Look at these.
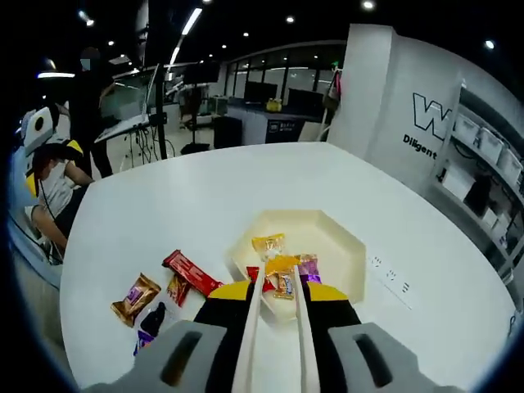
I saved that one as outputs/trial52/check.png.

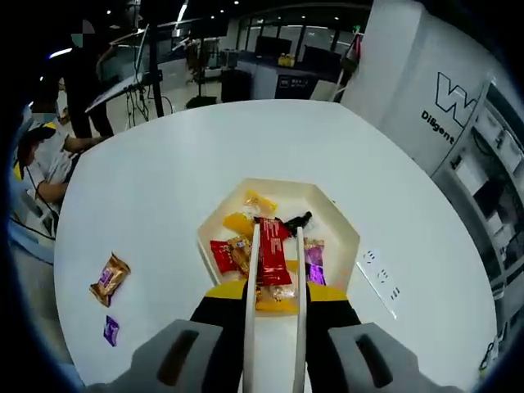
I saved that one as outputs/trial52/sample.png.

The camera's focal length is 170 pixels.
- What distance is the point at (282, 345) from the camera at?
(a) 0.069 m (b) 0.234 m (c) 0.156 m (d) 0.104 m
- (c)
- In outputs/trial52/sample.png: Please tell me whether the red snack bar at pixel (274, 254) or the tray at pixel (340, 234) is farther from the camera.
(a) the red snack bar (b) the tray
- (b)
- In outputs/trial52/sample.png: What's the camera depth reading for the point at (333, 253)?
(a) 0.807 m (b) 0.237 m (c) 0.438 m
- (b)
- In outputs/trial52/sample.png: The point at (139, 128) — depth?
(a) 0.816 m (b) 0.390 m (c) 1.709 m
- (b)
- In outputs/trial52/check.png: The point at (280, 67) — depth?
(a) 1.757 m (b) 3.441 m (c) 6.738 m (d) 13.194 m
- (b)
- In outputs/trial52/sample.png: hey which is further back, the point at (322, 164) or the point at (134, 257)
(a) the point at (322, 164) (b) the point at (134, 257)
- (a)
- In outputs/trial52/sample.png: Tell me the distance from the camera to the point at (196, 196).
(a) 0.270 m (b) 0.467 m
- (a)
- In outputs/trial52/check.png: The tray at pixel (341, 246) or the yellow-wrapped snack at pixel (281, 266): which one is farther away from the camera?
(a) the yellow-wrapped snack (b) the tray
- (b)
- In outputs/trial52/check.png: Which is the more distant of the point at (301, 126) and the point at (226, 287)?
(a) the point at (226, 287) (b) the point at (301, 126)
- (b)
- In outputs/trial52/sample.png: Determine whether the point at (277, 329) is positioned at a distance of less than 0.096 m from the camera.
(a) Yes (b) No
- (b)
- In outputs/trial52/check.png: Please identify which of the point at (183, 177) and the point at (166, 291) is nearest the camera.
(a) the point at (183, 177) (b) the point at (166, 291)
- (b)
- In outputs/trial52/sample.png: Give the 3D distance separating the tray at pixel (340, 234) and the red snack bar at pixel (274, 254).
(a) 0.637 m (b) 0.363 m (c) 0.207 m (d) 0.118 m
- (d)
